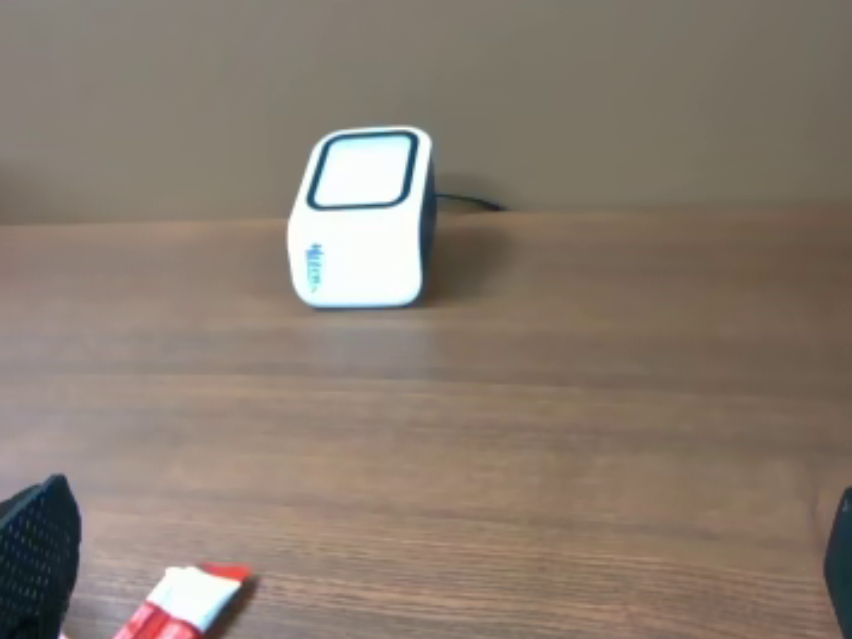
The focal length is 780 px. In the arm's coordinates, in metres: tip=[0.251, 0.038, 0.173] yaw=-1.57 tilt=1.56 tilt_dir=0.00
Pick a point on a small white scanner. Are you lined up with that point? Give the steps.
Small white scanner: pixel (361, 217)
Spot straight below the gripper: below the image
Error right in the image ≈ -0.076 m
Error up in the image ≈ 0.393 m
Image right, in the arm's axes = (cos(yaw), sin(yaw)) = (cos(-1.57), sin(-1.57)) = (0.001, -1.000)
Image up, in the arm's axes = (-sin(yaw), cos(yaw)) = (1.000, 0.001)
Move = error right · image right + error up · image up = -0.076 · (0.001, -1.000) + 0.393 · (1.000, 0.001) = (0.393, 0.076) m
New position = tip + move = (0.251, 0.038) + (0.393, 0.076) = (0.644, 0.114) m
Length of the move = √(0.393² + 0.076²) = 0.400 m
Lined up (within 0.02 m)? 0.400 ≥ 0.02, so no
